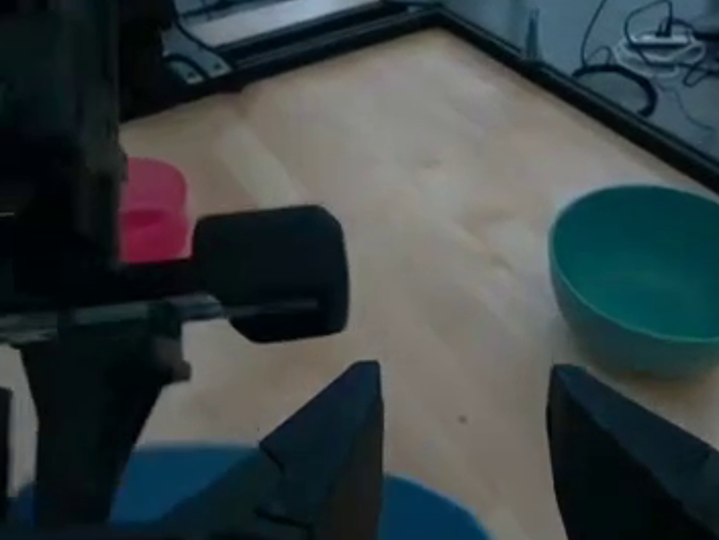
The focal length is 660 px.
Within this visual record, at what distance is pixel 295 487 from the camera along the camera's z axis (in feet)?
0.22

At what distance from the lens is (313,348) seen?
1.565ft

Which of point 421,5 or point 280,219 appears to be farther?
point 421,5

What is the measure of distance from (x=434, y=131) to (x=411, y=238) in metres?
0.17

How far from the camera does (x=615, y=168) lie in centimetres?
61.8

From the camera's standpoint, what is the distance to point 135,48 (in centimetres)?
70.3

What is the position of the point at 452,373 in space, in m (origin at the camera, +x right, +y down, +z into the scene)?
(0.064, 0.071, 0.453)

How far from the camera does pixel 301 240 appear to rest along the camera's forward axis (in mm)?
172

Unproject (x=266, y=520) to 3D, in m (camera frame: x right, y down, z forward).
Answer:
(-0.008, 0.023, 0.061)

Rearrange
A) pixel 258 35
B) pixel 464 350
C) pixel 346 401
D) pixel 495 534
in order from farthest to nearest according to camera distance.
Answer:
pixel 258 35 > pixel 464 350 > pixel 495 534 > pixel 346 401

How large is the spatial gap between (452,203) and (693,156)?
236 millimetres

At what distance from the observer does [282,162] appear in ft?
2.13

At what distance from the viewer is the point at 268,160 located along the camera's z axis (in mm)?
653

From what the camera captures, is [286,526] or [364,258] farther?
[364,258]

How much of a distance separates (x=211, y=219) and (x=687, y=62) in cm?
266.4

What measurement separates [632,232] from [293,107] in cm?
39.3

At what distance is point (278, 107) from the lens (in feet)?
2.39

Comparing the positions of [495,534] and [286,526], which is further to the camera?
[495,534]

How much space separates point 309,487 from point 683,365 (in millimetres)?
390

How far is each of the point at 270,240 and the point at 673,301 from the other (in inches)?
15.50

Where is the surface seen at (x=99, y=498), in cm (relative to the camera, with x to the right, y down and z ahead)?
(-6.7, 5.9, 17.2)

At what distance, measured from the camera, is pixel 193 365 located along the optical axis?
0.47 meters

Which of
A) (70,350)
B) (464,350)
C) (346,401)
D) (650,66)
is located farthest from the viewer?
(650,66)
